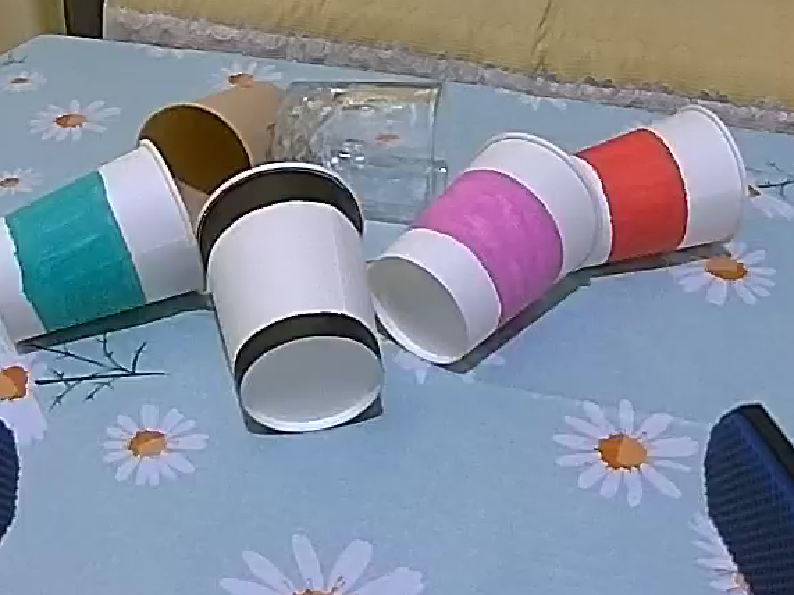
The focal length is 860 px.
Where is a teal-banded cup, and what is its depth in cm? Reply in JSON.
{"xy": [104, 242], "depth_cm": 34.7}
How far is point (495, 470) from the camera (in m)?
0.299
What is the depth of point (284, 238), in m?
0.327
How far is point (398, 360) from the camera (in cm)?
35.8
